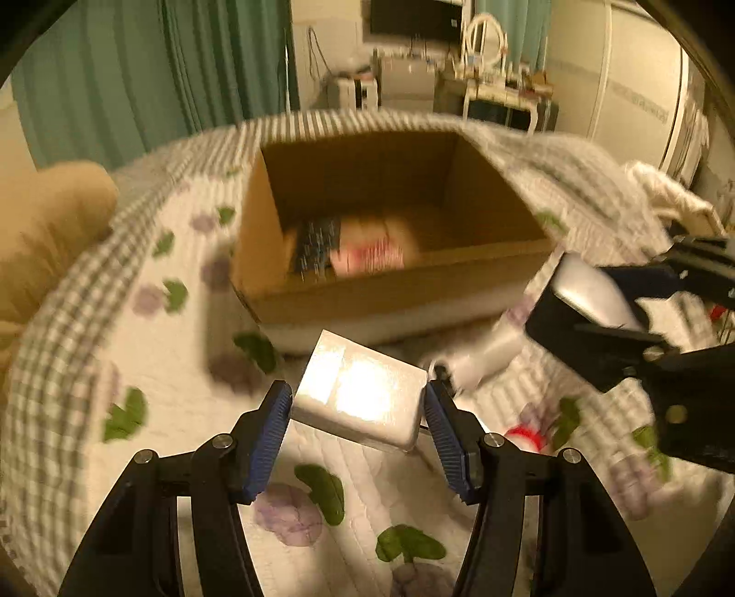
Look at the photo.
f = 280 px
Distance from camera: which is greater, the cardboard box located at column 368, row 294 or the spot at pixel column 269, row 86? the spot at pixel column 269, row 86
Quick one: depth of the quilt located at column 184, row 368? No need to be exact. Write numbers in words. eighteen centimetres
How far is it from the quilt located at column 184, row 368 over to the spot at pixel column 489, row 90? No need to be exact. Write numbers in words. two hundred thirty-one centimetres
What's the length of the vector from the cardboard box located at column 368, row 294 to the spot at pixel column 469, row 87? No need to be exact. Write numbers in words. two hundred thirteen centimetres
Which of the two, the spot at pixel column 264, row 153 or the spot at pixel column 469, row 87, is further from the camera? the spot at pixel column 469, row 87
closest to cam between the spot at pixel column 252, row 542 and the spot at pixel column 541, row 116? the spot at pixel column 252, row 542
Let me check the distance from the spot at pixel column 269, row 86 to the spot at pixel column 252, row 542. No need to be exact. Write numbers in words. two hundred forty-three centimetres
